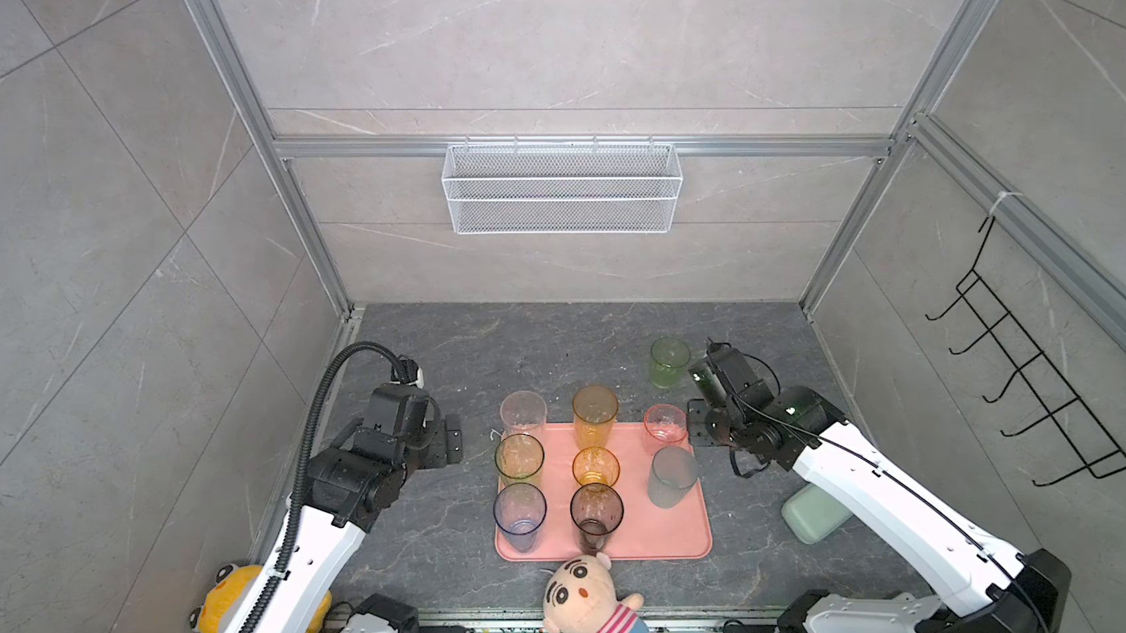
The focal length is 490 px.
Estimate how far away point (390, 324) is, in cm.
120.3
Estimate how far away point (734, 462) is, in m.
0.657
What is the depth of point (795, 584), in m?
0.820
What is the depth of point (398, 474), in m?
0.515
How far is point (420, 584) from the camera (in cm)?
81.9
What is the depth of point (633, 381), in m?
1.089
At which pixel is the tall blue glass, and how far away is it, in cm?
(521, 518), 85.7 cm
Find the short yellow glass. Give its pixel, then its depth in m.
(592, 464), 0.910 m
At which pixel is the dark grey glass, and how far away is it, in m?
(594, 519), 0.866 m
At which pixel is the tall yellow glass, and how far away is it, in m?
(594, 420), 0.854 m
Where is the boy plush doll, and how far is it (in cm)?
(582, 588), 72.8 cm
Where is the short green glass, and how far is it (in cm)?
(666, 369), 101.5 cm
